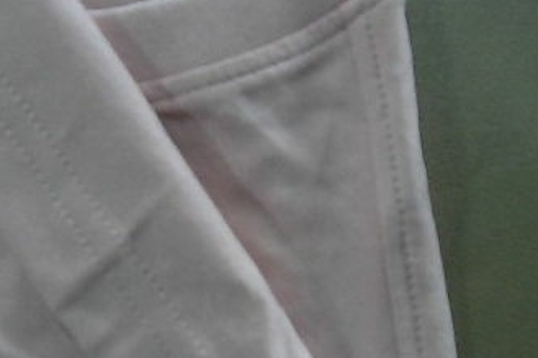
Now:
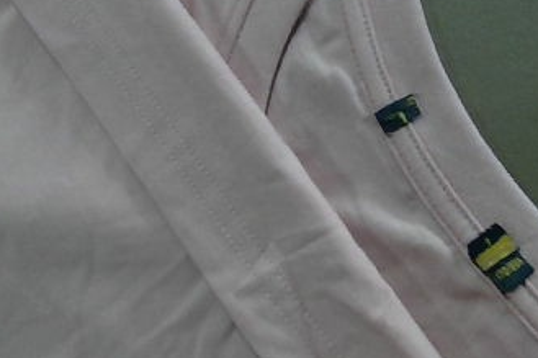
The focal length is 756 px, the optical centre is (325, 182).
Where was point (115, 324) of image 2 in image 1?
out of view
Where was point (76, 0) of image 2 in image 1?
out of view
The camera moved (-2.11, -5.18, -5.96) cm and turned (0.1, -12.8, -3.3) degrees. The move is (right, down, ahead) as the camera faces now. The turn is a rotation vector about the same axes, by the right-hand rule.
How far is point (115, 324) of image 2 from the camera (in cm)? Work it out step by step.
Same point in image 1: out of view, so can't triangulate
Estimated depth ≈ 23.4 cm
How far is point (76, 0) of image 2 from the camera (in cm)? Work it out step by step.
Same point in image 1: out of view, so can't triangulate
Estimated depth ≈ 24.4 cm
